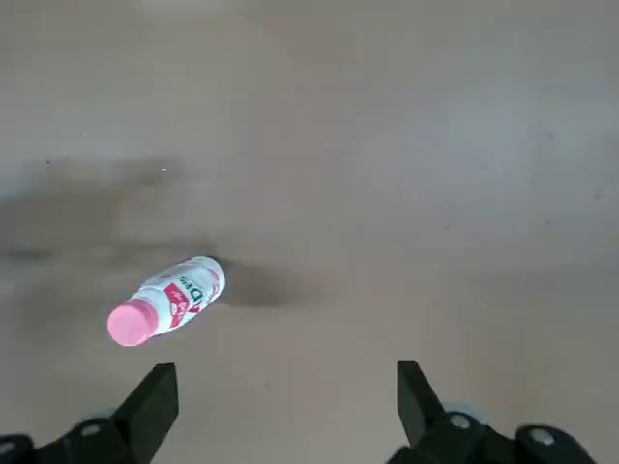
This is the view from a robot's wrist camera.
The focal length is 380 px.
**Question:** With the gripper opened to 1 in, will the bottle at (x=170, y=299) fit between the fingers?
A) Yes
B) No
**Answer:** B

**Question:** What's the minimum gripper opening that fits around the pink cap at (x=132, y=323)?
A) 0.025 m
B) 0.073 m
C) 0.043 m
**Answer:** C

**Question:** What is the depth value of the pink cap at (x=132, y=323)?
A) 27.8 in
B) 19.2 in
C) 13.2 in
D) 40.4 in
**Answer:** C

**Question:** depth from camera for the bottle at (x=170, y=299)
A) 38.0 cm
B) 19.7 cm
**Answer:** A

